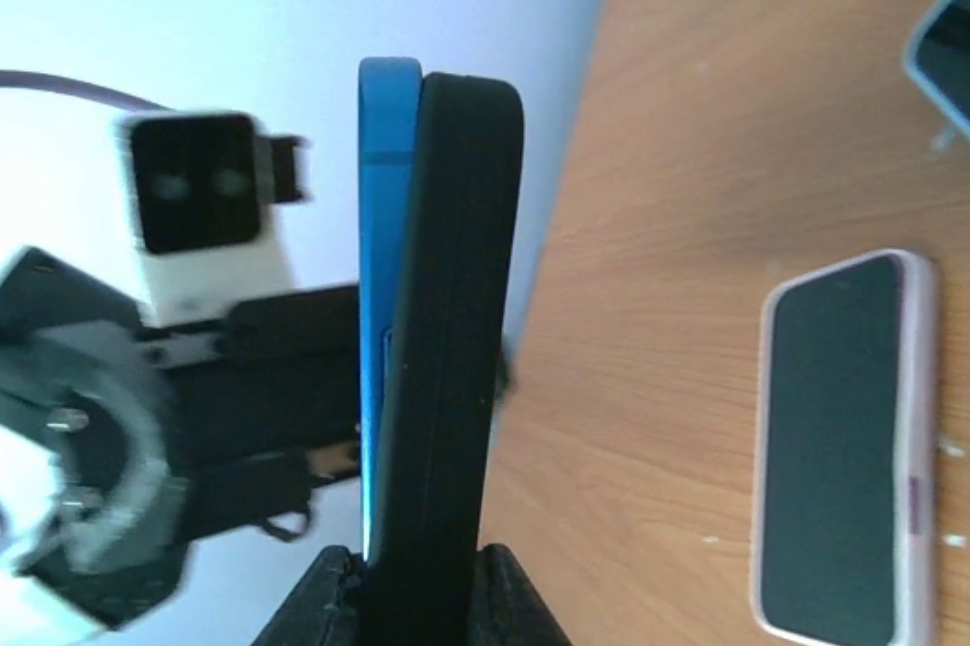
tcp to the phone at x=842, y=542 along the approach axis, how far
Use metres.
around 0.129 metres
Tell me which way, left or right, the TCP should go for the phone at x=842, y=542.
right
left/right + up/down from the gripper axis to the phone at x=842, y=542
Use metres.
0.158 metres to the right and 0.120 metres down
